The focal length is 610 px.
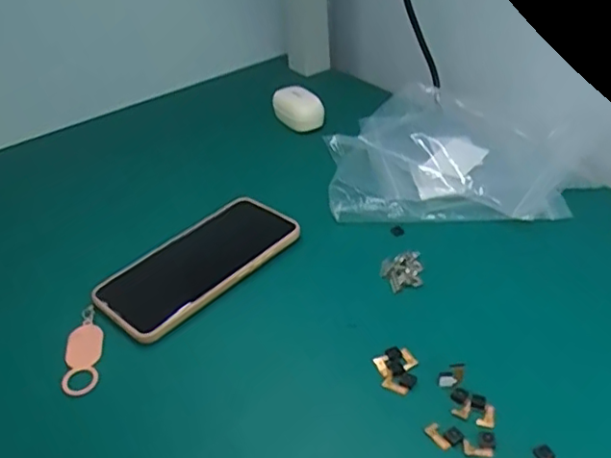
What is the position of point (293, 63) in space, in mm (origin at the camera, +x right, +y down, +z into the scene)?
(-15, -216, 797)

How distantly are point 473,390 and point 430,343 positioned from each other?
0.156ft

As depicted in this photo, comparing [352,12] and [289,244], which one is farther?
[352,12]

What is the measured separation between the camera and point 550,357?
422 millimetres

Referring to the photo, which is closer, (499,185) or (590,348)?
(590,348)

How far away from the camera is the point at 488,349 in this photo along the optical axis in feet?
1.362

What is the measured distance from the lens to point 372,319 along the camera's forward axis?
432 millimetres

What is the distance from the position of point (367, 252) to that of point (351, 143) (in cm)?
14.9

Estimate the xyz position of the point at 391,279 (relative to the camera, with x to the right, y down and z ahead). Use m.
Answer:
(0.064, 0.038, 0.464)

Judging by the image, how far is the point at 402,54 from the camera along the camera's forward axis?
3.040ft

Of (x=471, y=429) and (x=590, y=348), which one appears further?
(x=590, y=348)

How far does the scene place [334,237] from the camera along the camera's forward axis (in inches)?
20.24

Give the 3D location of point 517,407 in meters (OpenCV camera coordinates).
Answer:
(0.128, 0.108, 0.374)

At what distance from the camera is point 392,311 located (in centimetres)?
44.1

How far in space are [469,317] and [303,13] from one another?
0.467 metres

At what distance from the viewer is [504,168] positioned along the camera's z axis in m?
0.545

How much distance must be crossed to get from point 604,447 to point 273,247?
262mm

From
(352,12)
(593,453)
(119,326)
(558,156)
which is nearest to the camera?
(593,453)

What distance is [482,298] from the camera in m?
0.450

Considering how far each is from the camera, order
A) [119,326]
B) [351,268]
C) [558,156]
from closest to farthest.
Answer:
[119,326] → [351,268] → [558,156]

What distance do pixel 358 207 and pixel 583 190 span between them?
0.194 metres

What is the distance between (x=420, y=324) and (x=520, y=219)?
0.135 m

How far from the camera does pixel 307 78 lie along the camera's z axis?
2.542ft
